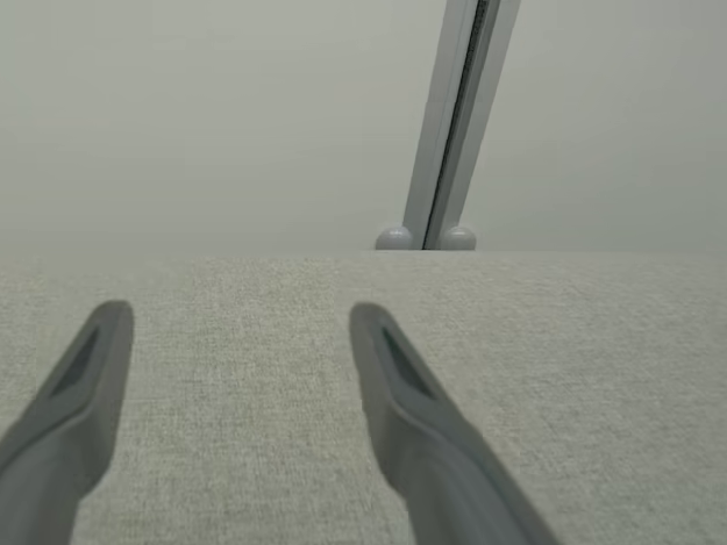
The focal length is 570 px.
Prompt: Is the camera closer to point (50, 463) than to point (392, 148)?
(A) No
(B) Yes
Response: (B) Yes

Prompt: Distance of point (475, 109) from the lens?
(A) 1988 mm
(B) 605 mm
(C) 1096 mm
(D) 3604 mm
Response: (B) 605 mm

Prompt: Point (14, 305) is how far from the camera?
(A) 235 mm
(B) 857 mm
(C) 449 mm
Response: (A) 235 mm

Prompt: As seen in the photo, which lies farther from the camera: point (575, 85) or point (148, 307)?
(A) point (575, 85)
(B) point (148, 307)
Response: (A) point (575, 85)

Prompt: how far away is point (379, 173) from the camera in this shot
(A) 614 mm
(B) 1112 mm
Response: (A) 614 mm

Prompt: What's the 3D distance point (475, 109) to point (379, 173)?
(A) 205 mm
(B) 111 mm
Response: (B) 111 mm

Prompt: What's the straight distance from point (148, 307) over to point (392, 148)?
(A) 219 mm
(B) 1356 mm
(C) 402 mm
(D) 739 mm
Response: (C) 402 mm

